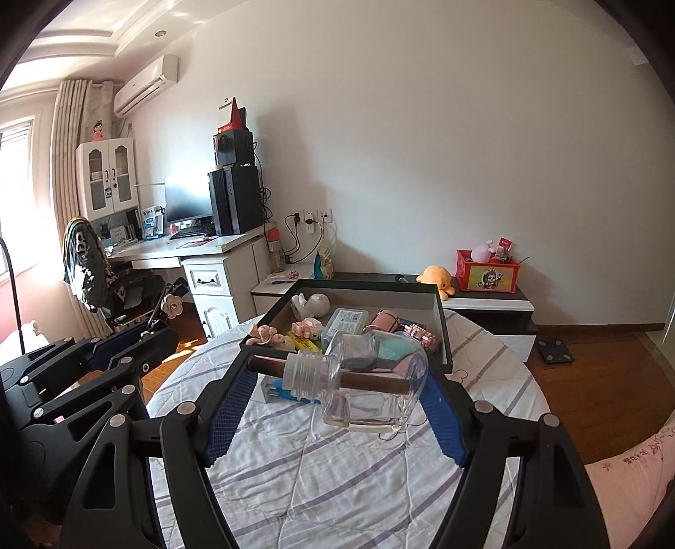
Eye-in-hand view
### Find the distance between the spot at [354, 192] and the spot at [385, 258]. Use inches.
About 16.6 inches

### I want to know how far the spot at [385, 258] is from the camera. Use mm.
About 1484 millimetres

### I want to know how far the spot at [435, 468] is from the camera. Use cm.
About 19.8 centimetres

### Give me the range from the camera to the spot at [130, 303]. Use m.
About 1.381 metres

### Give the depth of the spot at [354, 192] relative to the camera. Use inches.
About 54.3 inches

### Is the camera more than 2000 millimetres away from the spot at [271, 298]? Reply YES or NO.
NO

